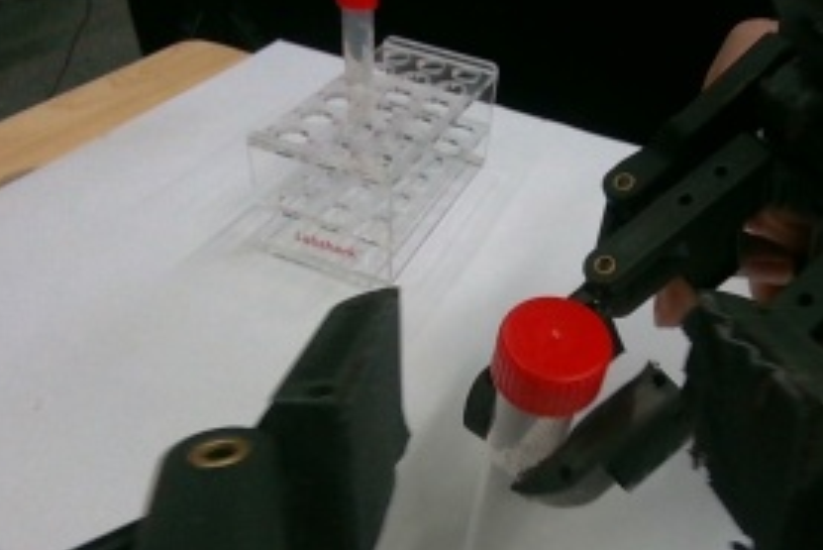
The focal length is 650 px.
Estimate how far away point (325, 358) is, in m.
0.086
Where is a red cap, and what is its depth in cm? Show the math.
Location: (554, 343)
Edge pixels: (528, 412), (572, 301)
Span in the image = sqrt((572 - 528)^2 + (412 - 301)^2) = 119 px
Real span: about 2.2 cm
Depth = focal length * real span / span in the image = 650 * 2.2 / 119 = 12.0 cm
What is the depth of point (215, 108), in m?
0.476
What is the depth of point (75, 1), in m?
2.038
